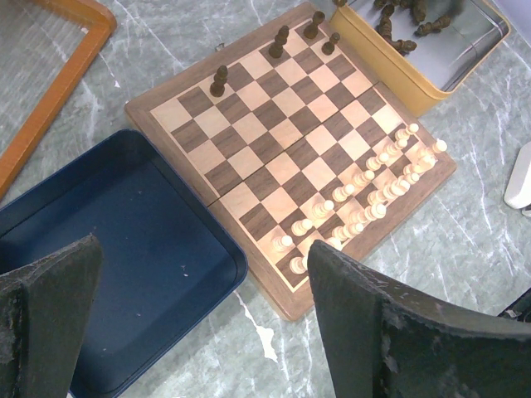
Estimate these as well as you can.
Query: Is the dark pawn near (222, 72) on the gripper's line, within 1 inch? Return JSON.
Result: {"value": false}
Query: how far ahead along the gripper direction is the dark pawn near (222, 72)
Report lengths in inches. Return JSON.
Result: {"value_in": 10.2}
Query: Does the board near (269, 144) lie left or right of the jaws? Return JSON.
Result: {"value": "right"}
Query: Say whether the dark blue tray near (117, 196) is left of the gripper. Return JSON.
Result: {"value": true}
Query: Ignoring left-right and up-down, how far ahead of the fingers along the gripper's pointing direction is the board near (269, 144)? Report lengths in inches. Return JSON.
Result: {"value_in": 8.8}
